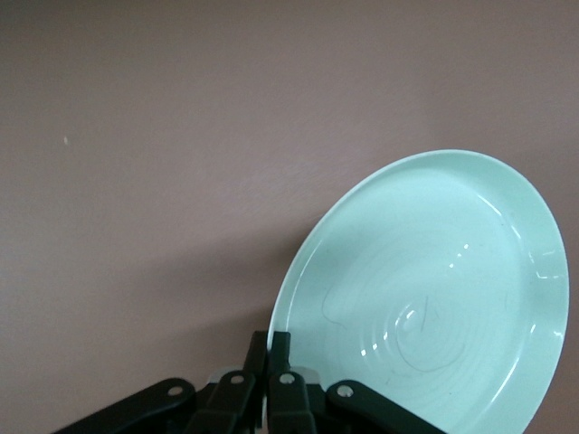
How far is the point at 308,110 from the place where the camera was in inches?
10.07

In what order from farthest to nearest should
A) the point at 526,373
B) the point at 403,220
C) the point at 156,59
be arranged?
the point at 156,59
the point at 526,373
the point at 403,220

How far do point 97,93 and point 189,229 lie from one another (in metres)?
0.121

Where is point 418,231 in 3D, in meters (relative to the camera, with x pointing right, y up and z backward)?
(0.061, -0.005, -0.170)

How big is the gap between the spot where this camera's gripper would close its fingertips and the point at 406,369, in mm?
74

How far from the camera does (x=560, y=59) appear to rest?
255mm

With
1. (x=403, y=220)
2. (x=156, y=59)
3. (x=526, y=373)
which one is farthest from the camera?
(x=156, y=59)

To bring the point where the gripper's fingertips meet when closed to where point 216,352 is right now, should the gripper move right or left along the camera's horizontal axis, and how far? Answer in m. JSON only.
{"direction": "left", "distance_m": 0.046}

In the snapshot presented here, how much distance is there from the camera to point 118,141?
0.839 ft

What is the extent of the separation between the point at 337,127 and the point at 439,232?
11.8 cm

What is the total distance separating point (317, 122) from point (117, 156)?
149mm

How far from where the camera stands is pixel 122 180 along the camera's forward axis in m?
0.256

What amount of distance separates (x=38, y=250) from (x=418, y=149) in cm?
29.0

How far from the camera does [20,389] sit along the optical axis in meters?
0.259

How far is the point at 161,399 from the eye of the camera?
105 mm

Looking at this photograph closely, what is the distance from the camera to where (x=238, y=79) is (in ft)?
0.838

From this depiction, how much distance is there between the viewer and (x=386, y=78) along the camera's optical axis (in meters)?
0.255

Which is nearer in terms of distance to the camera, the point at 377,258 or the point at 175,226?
the point at 377,258

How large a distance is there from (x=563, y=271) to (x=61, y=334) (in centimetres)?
33.0

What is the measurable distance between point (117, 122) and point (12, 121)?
0.077m

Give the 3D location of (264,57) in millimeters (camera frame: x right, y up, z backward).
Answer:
(-20, 120, -255)

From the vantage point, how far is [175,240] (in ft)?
0.844

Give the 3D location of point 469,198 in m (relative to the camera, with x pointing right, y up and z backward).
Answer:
(0.089, 0.011, -0.175)

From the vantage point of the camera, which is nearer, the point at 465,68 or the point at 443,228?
the point at 443,228

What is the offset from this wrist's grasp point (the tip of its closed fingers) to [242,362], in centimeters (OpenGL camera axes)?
(-2.7, -4.3, -9.5)

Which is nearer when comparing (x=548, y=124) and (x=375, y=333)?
(x=375, y=333)

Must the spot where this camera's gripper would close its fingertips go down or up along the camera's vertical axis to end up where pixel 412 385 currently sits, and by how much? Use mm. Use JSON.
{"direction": "down", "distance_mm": 25}
